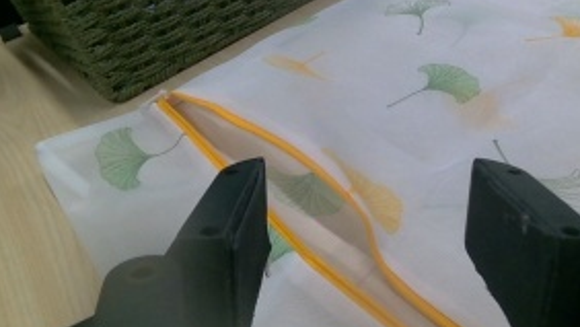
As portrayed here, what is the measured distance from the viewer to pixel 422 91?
29.9 cm

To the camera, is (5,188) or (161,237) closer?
(161,237)

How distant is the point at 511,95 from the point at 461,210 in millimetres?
108

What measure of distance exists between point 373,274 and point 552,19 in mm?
268

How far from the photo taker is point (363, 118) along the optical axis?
289 mm

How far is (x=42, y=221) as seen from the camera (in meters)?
0.284

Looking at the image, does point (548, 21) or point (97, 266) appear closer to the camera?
point (97, 266)

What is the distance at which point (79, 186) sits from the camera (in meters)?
0.299

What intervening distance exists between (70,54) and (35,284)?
0.213 m

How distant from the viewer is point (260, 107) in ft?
1.018

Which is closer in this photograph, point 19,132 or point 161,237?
point 161,237

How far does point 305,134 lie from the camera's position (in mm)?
284

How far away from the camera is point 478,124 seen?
0.263 metres

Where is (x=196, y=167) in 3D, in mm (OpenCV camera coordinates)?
(-57, 3, 285)

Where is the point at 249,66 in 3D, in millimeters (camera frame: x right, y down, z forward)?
(-31, -76, 358)

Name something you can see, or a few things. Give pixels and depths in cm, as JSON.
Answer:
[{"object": "printed bag", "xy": [531, 93], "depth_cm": 27.3}]

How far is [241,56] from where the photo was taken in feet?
1.237

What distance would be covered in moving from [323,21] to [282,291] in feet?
0.896
